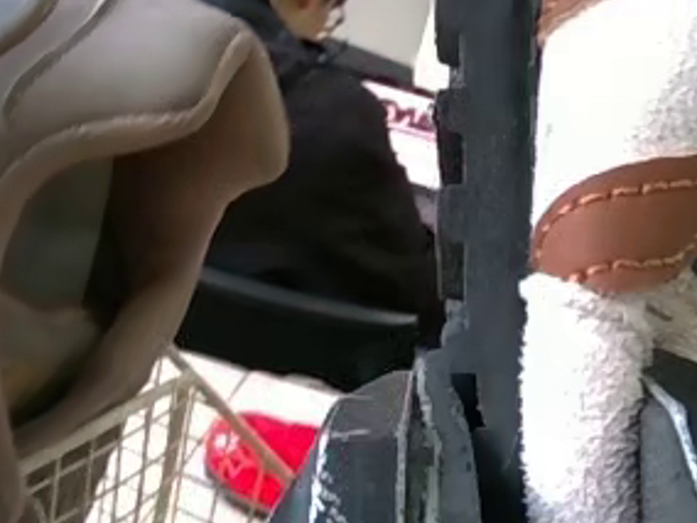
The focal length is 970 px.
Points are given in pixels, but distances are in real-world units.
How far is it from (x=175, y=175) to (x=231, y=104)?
0.02m

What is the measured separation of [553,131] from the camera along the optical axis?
8.4 cm

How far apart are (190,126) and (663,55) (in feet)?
0.39

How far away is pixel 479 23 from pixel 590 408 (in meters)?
0.04

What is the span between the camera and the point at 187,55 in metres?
0.19

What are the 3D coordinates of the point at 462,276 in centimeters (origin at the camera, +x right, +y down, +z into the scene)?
(1.1, 0.1, 9.0)

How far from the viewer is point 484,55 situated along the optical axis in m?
0.09

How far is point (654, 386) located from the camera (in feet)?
0.24

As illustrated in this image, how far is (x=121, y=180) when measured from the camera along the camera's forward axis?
20.8cm

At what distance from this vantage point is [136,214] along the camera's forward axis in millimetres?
214

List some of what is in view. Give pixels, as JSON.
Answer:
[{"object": "beige shoe", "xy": [47, 212]}]

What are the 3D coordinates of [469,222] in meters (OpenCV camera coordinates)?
(0.011, -0.003, 0.088)

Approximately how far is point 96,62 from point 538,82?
11.6 cm

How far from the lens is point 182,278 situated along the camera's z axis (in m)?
0.23

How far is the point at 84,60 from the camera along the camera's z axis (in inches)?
7.23
